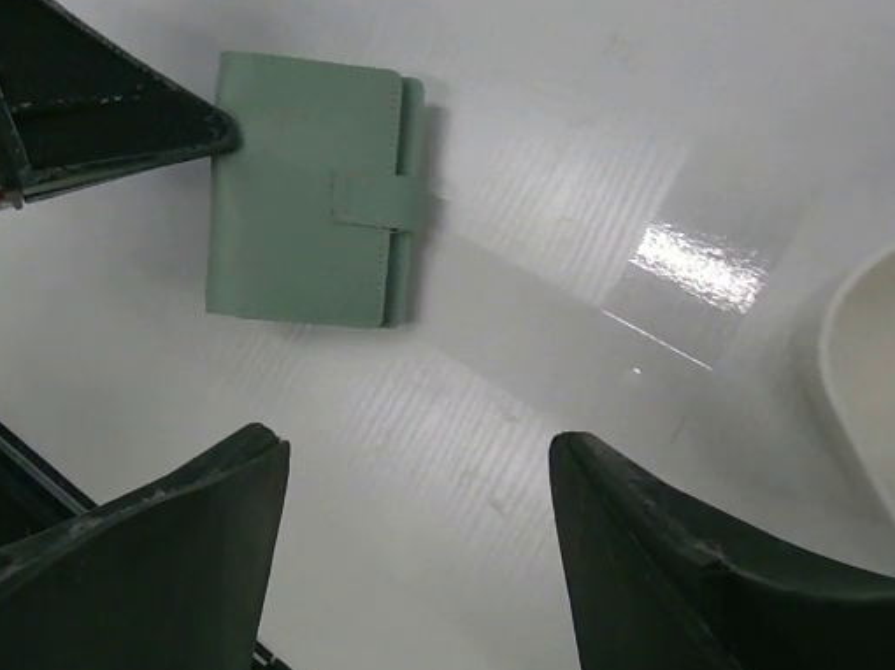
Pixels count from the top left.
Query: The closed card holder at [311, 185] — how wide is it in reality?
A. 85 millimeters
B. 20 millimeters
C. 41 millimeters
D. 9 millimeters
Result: A. 85 millimeters
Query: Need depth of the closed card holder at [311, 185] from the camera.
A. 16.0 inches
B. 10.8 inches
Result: B. 10.8 inches
